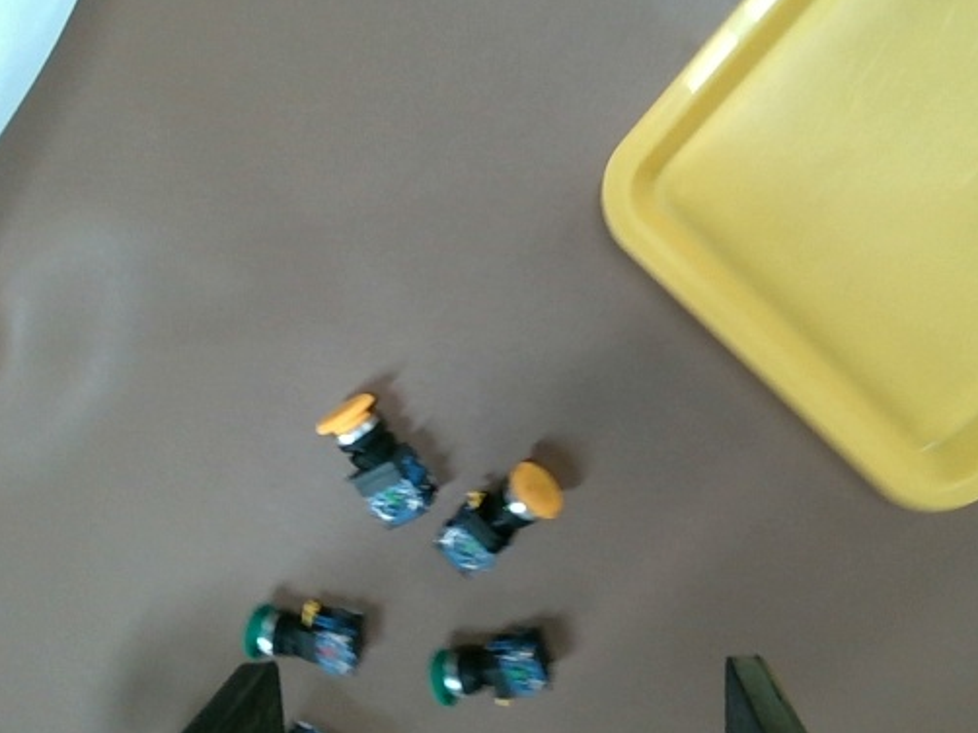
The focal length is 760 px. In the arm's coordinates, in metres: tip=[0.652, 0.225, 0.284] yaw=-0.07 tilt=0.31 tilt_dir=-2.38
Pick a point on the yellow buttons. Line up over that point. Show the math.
Yellow buttons: pixel (371, 453)
Going straight down, the gripper lands at: (636, 333)
Gap right in the image ≈ -0.155 m
Gap up in the image ≈ -0.073 m
Image right, in the arm's axes = (cos(yaw), sin(yaw)) = (cos(-0.07), sin(-0.07)) = (0.998, -0.070)
Image up, in the arm's axes = (-sin(yaw), cos(yaw)) = (0.070, 0.998)
Move = gap right × image right + gap up × image up = -0.155 × (0.998, -0.070) + (-0.073) × (0.070, 0.998) = (-0.160, -0.062) m
Goal = tip + move = (0.652, 0.225) + (-0.160, -0.062) = (0.492, 0.163) m
Distance to move = √((-0.160)² + (-0.062)²) = 0.172 m
Lined up already (within 0.02 m)? 0.172 ≥ 0.02, so no
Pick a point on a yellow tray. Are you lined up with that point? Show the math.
Yellow tray: pixel (940, 182)
Going straight down, the gripper lands at: (636, 333)
Gap right in the image ≈ 0.148 m
Gap up in the image ≈ 0.085 m
Image right, in the arm's axes = (cos(yaw), sin(yaw)) = (cos(-0.07), sin(-0.07)) = (0.998, -0.070)
Image up, in the arm's axes = (-sin(yaw), cos(yaw)) = (0.070, 0.998)
Move = gap right × image right + gap up × image up = 0.148 × (0.998, -0.070) + 0.085 × (0.070, 0.998) = (0.154, 0.074) m
Goal = tip + move = (0.652, 0.225) + (0.154, 0.074) = (0.806, 0.299) m
Distance to move = √(0.154² + 0.074²) = 0.171 m
Lined up (within 0.02 m)? 0.171 ≥ 0.02, so no
